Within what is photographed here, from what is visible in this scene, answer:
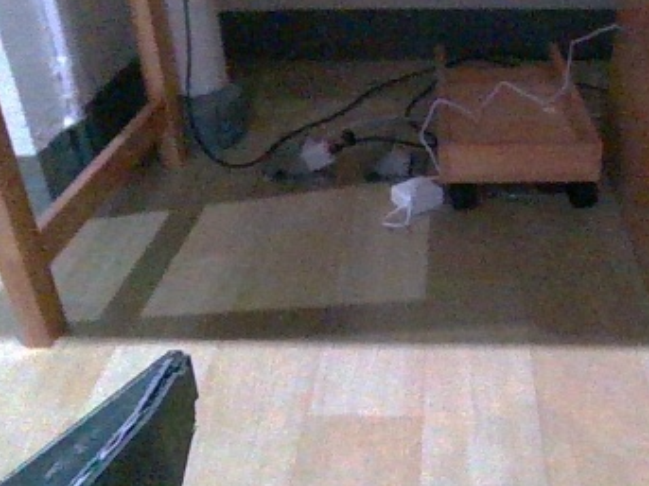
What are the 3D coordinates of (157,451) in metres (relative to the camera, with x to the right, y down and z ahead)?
(-0.019, 0.024, 0.092)

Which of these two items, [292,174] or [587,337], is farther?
[292,174]

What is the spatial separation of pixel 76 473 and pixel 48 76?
117.5cm

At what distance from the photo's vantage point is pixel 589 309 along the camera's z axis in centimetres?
93.5

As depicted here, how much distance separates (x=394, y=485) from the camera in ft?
2.453

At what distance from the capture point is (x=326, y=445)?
0.799 metres

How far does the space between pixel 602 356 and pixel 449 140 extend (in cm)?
45.5

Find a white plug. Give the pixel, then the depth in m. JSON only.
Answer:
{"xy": [417, 199], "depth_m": 1.165}

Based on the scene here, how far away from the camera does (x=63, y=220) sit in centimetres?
102.2

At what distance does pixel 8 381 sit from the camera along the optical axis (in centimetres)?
93.1

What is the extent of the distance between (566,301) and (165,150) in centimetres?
72.8

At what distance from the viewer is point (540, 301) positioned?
95.5 centimetres

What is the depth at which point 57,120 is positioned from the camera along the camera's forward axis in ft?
3.909

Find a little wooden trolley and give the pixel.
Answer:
(519,129)

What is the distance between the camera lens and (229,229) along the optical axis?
116.1 cm

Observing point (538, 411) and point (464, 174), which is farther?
point (464, 174)

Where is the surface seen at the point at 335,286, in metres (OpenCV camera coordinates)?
(0.018, 0.058, 1.022)

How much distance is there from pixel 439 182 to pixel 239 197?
32.3cm
